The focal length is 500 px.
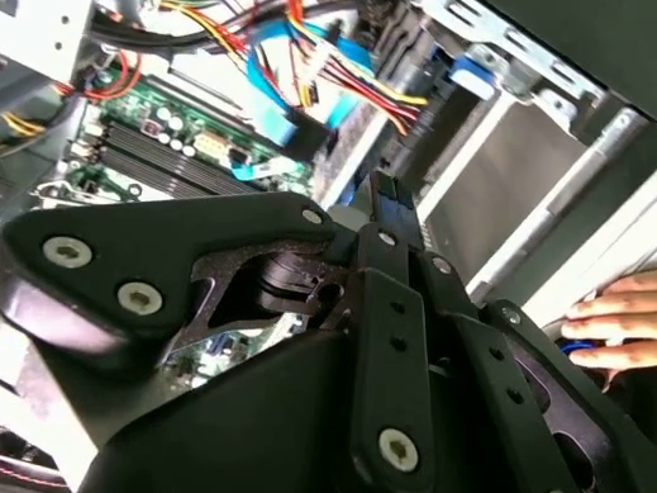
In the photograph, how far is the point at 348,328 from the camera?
0.091m

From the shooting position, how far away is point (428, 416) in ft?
0.236

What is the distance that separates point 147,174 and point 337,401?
33.0 centimetres

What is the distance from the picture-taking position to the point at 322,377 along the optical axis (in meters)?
0.081

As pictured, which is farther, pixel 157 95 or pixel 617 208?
pixel 157 95

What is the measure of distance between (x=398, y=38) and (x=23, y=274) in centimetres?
23.4

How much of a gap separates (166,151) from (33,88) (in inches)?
4.68

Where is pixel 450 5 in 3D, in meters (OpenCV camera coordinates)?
(0.042, -0.083, 0.170)

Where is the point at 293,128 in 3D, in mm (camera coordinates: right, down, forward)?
(-10, -35, 148)

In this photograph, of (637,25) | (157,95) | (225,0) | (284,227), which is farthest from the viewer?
(157,95)

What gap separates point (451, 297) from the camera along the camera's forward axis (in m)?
0.118

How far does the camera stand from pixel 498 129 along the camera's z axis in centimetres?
33.1

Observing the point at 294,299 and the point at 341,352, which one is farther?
the point at 294,299

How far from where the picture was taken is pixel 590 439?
0.095m

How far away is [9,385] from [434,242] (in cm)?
29.0

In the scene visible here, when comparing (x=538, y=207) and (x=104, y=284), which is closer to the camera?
(x=104, y=284)

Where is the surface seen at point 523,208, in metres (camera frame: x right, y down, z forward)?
(0.104, -0.020, 0.263)

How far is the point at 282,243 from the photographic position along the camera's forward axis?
4.22 inches

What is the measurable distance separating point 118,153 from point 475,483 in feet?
1.141

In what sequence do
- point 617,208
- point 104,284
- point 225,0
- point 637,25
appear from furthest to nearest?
1. point 225,0
2. point 617,208
3. point 637,25
4. point 104,284

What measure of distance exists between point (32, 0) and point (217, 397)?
0.575 feet

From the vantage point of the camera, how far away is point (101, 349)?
0.225 ft

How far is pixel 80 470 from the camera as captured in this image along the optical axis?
0.222 ft
